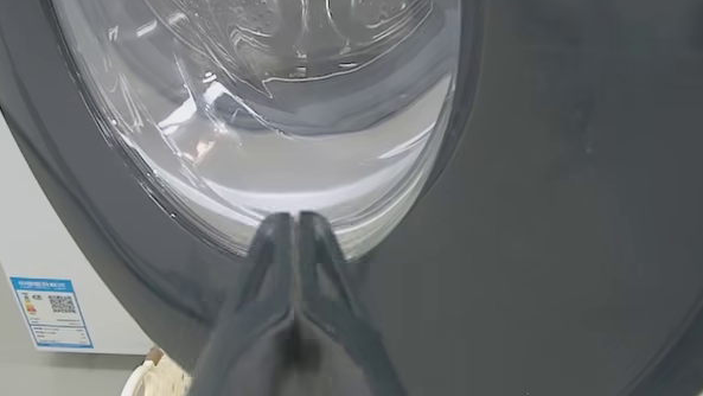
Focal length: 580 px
Quick one: the point at (x=65, y=329) nearer the lens than the point at (x=34, y=227)? Write 1 for yes and 0 for no. 0
Quick one: the point at (x=42, y=276) nearer the lens than the point at (x=17, y=362)? Write 1 for yes and 0 for no. 1
The point at (x=17, y=362) from the point at (x=34, y=227), distance? [millimetres] Tell me briefly. About 225 mm apart.
